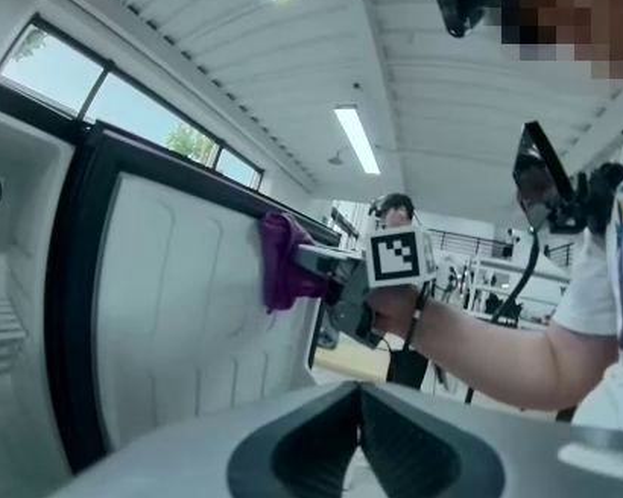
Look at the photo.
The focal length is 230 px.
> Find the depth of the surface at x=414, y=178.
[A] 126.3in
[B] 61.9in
A
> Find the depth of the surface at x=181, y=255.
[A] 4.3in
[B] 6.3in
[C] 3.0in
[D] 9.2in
D
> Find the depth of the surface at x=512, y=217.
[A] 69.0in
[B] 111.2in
B
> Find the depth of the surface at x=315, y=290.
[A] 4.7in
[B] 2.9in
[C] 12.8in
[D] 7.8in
C
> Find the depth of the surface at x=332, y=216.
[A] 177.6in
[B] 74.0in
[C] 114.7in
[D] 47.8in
A
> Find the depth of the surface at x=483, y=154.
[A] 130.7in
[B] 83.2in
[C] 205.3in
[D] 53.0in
B
